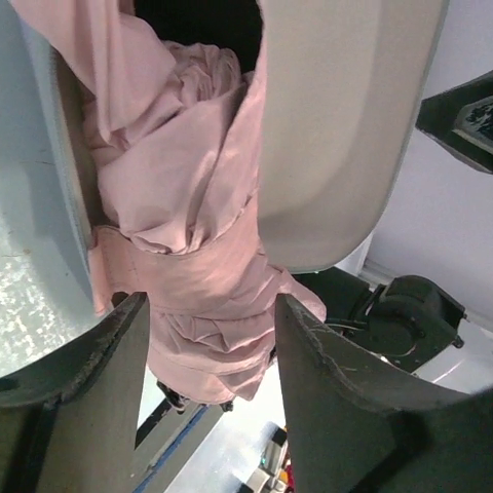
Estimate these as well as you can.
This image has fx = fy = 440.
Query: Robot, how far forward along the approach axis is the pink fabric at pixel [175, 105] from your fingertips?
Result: About 1.2 inches.
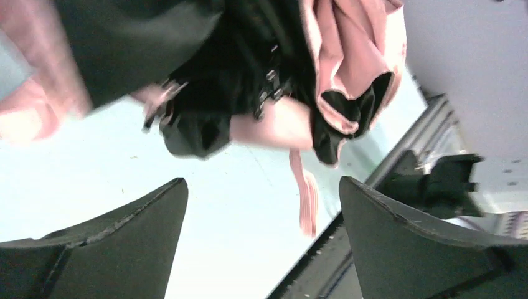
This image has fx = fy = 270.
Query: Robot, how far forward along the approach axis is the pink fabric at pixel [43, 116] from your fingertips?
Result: About 4.5 inches.
